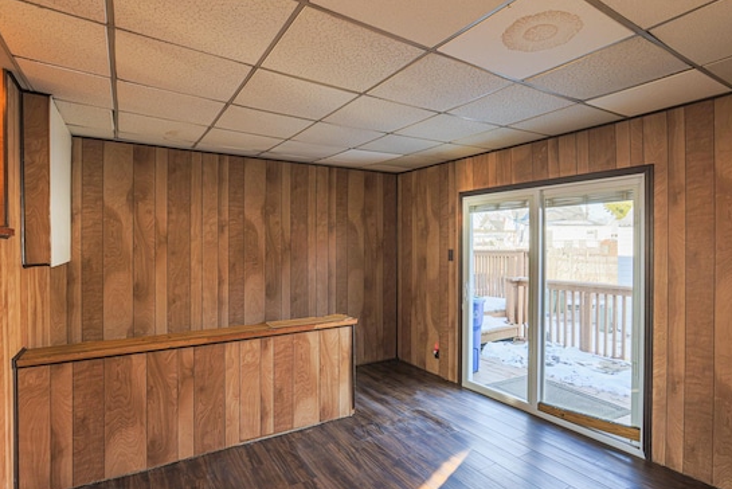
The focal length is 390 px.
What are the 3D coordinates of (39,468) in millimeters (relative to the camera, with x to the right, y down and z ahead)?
(-2146, 1478, 2634)

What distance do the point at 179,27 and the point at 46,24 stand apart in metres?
0.59

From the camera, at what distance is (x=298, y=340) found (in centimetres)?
358

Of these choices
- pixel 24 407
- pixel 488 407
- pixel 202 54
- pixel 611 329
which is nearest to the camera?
pixel 202 54

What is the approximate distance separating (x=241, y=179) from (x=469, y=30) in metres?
3.38

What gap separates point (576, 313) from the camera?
136 inches

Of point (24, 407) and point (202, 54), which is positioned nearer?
point (202, 54)

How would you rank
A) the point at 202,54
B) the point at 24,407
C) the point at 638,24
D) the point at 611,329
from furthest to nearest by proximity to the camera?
1. the point at 611,329
2. the point at 24,407
3. the point at 202,54
4. the point at 638,24

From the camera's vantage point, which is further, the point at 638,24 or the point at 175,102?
the point at 175,102

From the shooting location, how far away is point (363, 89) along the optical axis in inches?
98.9

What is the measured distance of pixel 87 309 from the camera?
3825 millimetres

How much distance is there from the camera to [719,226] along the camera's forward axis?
8.20ft

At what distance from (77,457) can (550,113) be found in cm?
416

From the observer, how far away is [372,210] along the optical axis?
5.47 meters

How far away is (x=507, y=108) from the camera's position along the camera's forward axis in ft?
9.14

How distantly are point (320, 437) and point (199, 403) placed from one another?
1048mm

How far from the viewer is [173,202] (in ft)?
13.8

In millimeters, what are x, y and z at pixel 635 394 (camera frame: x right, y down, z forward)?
(2145, 1189, 2952)

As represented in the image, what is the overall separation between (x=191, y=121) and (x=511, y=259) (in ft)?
10.8

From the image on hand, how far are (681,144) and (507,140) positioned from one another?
137 centimetres

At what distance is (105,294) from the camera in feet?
12.8

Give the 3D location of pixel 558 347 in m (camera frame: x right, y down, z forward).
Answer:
(1.84, 0.98, 3.60)

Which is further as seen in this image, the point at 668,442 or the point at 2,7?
the point at 668,442
